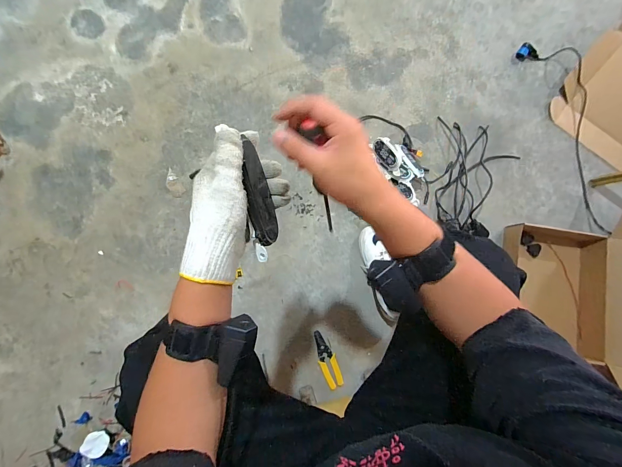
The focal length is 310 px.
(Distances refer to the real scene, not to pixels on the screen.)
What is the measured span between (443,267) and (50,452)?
1104 mm

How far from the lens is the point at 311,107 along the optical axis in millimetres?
295

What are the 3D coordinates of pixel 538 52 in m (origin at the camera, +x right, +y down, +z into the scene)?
(0.767, -0.610, 1.034)

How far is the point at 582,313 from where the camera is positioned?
0.930 metres

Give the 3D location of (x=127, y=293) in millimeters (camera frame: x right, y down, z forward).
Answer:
(-521, 171, 873)

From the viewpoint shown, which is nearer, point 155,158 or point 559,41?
point 155,158

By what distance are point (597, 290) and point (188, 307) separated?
1144 mm

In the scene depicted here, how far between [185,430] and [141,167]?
79.7 cm

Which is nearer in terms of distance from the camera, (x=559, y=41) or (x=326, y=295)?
(x=326, y=295)

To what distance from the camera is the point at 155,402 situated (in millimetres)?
309

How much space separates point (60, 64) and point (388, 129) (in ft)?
3.304

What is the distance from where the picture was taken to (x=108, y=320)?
2.795ft

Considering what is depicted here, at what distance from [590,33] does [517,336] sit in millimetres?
1306

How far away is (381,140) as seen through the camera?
0.905 meters

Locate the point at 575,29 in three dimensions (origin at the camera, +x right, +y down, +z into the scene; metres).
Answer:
(0.901, -0.694, 1.046)

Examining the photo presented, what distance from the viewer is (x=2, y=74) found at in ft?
2.973

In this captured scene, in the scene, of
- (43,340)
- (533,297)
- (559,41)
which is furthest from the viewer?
(559,41)

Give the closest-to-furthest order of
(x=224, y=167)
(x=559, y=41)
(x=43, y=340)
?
(x=224, y=167) < (x=43, y=340) < (x=559, y=41)

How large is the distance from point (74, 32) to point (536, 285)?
1.597m

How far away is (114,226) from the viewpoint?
875mm

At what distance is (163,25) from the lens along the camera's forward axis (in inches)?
37.62

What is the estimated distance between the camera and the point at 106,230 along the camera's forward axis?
0.871m

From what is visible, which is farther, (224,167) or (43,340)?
(43,340)
